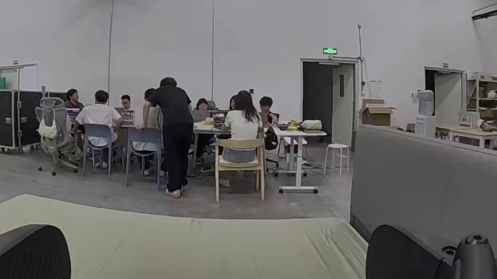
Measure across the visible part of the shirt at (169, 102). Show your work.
True span ≈ 46.8 cm
Edge pixels: (169, 85), (171, 125)
Span in the image = √((171 − 169)² + (125 − 85)²) = 40 px
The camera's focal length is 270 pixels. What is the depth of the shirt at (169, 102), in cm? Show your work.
Distance from the camera = focal length × true span / span in the image = 270 × 46.8 / 40 = 315.9 cm
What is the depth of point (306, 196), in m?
2.947
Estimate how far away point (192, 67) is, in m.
6.069
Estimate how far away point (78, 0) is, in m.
6.183
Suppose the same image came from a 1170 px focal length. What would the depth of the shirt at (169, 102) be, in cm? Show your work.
Distance from the camera = focal length × true span / span in the image = 1170 × 46.8 / 40 = 1368.9 cm
